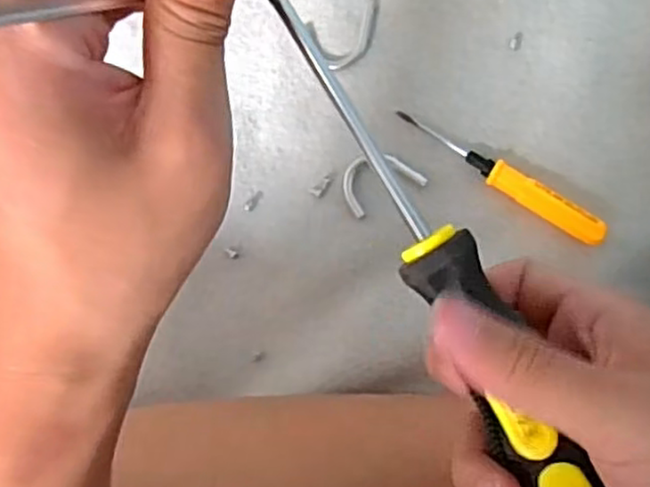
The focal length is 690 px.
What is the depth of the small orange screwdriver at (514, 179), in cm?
37.3
